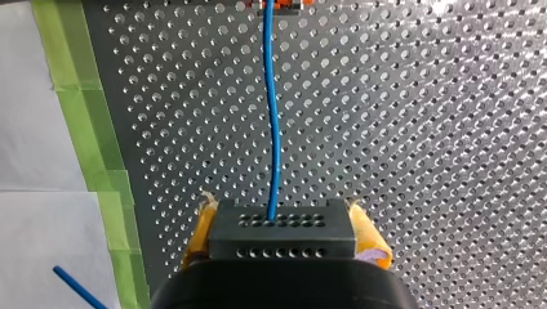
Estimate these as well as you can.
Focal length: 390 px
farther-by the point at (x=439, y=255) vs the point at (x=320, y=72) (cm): 8
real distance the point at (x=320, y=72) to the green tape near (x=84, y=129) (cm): 26
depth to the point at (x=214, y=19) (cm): 38
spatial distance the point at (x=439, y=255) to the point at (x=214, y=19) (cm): 38
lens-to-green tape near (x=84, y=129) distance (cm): 43
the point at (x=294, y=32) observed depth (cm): 39
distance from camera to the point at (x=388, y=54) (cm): 39
